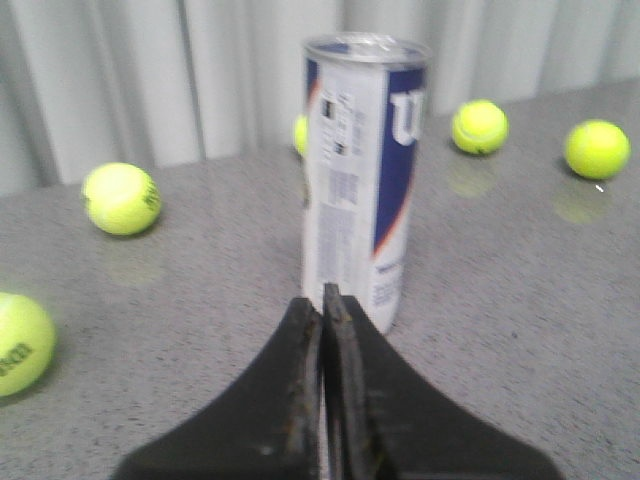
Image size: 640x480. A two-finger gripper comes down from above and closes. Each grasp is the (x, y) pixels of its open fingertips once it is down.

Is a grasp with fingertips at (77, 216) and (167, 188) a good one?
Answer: Yes

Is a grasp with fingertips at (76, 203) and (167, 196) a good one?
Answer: Yes

